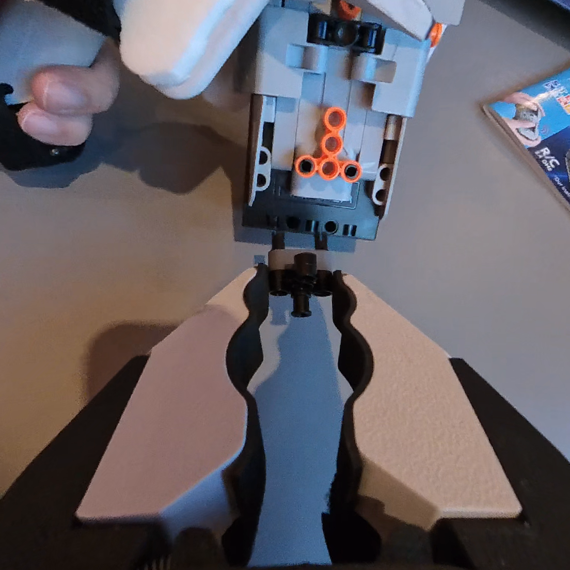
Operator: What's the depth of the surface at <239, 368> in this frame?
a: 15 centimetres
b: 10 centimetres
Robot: b
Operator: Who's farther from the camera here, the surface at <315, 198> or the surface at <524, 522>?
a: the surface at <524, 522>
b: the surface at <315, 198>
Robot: b
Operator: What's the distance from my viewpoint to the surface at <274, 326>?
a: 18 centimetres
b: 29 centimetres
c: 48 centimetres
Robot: a
